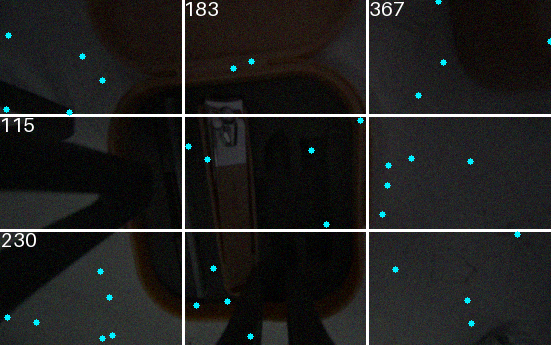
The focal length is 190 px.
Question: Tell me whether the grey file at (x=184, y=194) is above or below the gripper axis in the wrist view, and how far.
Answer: Up 3.9 cm.

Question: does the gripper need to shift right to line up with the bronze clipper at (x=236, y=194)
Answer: No.

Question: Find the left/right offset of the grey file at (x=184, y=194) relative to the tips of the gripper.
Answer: Left 4.0 cm.

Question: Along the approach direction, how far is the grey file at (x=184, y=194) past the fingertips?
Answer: 1.1 cm.

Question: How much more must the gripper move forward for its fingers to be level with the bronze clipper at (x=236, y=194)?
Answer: 0.7 cm.

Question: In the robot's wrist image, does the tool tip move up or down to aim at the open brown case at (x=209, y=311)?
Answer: Down.

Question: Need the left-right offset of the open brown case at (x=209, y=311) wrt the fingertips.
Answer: Left 3.2 cm.

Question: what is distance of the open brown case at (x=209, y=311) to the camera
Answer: 9.8 cm.

